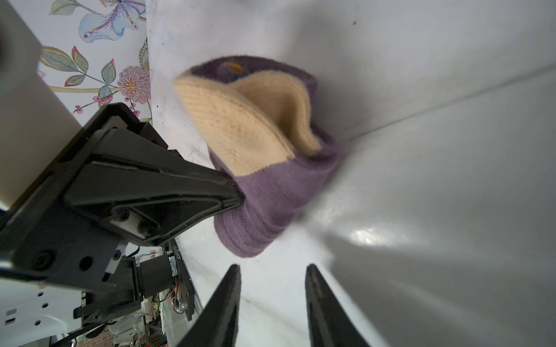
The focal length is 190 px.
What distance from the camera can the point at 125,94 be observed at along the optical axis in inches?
21.03

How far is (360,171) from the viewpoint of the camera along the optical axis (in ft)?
0.26

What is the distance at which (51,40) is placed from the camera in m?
0.43

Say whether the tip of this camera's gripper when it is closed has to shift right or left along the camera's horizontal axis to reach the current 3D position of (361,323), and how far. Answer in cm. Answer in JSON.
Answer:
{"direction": "right", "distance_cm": 4.3}

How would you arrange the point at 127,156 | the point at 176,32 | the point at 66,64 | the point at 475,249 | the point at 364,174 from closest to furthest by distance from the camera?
the point at 475,249 → the point at 364,174 → the point at 127,156 → the point at 176,32 → the point at 66,64

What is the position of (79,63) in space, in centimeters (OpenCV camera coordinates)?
(-46.0, -22.6, 46.5)

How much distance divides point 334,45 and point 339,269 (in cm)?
9.7

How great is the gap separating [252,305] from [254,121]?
168 mm

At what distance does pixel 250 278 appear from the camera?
16.9 cm

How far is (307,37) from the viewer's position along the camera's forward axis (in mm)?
93

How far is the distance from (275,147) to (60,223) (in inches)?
4.15

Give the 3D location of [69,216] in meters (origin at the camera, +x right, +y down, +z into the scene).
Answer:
(-0.096, 0.024, 0.093)

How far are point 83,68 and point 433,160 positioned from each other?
0.69 meters

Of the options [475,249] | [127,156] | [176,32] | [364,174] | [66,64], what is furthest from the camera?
[66,64]

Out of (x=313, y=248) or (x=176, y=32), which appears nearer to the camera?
(x=313, y=248)

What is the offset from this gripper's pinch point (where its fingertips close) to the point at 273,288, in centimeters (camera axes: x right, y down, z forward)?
(0.3, 3.5, 4.8)

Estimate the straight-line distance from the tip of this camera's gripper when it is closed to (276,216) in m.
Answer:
0.03

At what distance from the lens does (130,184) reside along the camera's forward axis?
9.5 centimetres

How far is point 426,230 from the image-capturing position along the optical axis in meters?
0.07

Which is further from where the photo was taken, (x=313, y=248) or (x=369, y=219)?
(x=313, y=248)

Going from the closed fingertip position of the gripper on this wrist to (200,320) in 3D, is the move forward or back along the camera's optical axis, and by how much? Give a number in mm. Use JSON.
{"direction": "back", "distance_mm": 32}

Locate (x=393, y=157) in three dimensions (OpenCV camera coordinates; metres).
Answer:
(0.044, -0.002, 0.070)

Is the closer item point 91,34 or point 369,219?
point 369,219

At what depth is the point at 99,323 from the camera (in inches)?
12.21

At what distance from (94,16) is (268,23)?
594 millimetres

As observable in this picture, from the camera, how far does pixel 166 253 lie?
0.40 meters

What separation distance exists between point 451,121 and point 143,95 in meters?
0.68
